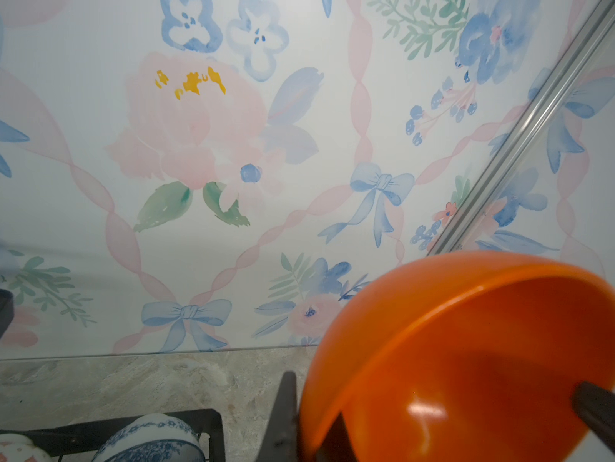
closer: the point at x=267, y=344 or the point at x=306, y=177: the point at x=306, y=177
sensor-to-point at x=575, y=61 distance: 47.3 cm
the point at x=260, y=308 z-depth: 51.1 cm
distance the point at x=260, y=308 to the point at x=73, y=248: 30.3 cm
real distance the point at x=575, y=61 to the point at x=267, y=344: 77.3 cm
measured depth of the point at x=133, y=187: 32.6 cm
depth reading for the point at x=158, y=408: 37.4 cm
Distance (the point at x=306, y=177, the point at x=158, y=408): 39.4 cm
